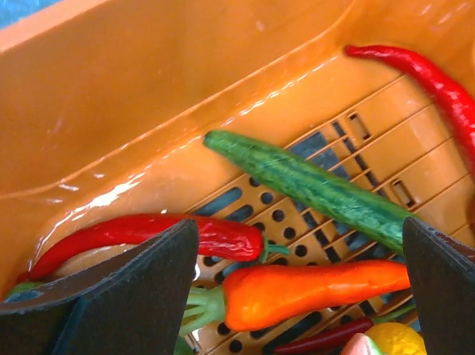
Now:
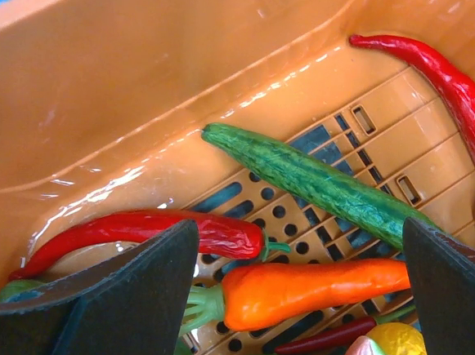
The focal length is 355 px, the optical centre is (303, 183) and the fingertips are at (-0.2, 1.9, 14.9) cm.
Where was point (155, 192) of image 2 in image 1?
[158, 197]
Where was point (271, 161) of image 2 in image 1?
[269, 166]
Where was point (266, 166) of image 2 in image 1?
[266, 171]
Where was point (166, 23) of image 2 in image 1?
[168, 36]
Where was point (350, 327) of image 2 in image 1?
[348, 328]
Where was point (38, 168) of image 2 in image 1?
[43, 174]
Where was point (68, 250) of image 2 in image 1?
[74, 253]
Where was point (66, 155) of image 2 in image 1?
[72, 162]
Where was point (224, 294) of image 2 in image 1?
[225, 295]
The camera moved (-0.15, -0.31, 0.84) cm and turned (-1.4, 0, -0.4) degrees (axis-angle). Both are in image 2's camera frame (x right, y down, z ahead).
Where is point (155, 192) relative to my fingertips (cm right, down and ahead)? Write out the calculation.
Same point in image 1: (158, 197)
Lens distortion: small
Without the rotation = (158, 197) rotated by (1.4, 0, 0.4) degrees = (158, 187)
Disparity in y = 187 − 192 = -5 px, too small to triangulate
Depth ≈ 25.1 cm
Right of the camera = (x − centre x) × depth ÷ focal length = (155 − 303) × 25.1 ÷ 355 = -10.5 cm
Down from the camera = (y − centre y) × depth ÷ focal length = (192 − 183) × 25.1 ÷ 355 = 0.6 cm
From the fingertips = (right, down, depth) − fingertips = (-10.5, 0.6, 25.1) − (-0.2, 1.9, 14.9) = (-10.3, -1.3, 10.2) cm
Is that point where the fingertips would close? no
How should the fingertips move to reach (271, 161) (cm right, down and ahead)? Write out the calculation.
Same point in image 1: (269, 166)
Lens distortion: small
Without the rotation = (269, 166) rotated by (1.4, 0, 0.4) degrees = (269, 157)
Disparity in y = 157 − 161 = -4 px, too small to triangulate
Depth ≈ 23.0 cm
Right of the camera = (x − centre x) × depth ÷ focal length = (271 − 303) × 23.0 ÷ 355 = -2.1 cm
Down from the camera = (y − centre y) × depth ÷ focal length = (161 − 183) × 23.0 ÷ 355 = -1.4 cm
From the fingertips = (right, down, depth) − fingertips = (-2.1, -1.4, 23.0) − (-0.2, 1.9, 14.9) = (-1.9, -3.3, 8.1) cm
Is that point where the fingertips would close? no
